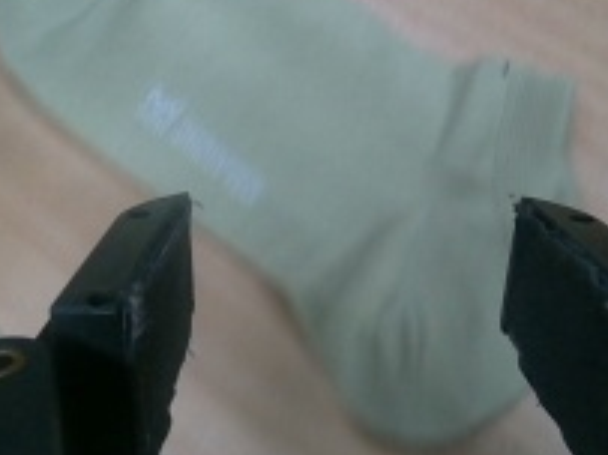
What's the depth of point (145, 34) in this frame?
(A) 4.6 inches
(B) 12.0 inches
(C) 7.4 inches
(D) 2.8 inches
C
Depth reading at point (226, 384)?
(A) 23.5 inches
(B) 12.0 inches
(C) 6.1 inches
C
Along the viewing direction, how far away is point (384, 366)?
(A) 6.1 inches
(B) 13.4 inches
A
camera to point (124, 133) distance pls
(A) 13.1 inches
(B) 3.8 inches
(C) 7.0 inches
C
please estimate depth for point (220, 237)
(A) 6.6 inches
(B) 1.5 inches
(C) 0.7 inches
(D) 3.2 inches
A
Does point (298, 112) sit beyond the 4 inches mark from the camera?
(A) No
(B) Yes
B
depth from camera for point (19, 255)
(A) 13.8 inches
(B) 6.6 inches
B
